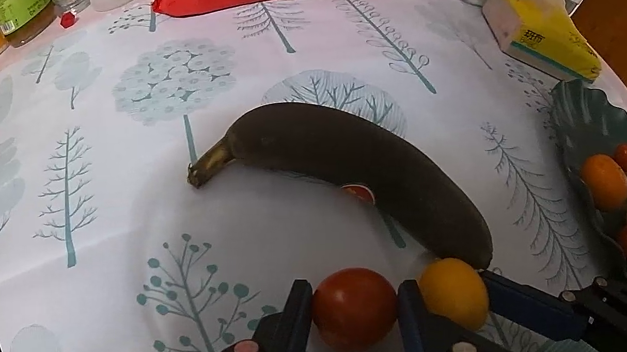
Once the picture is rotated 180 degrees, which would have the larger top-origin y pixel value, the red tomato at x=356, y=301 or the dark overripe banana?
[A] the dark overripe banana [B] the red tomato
[A]
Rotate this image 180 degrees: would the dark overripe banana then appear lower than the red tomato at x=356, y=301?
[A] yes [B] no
[A]
